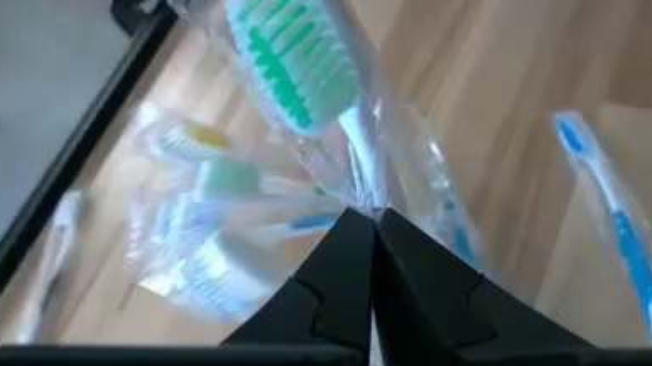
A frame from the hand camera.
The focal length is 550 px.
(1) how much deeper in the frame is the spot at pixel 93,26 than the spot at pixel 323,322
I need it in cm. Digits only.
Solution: 229.2
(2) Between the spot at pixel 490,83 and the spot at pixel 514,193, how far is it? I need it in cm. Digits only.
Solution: 8.2
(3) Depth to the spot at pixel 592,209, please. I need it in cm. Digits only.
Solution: 30.2
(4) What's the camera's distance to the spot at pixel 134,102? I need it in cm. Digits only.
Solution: 52.3
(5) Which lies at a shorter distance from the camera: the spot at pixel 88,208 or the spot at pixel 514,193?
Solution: spot at pixel 514,193
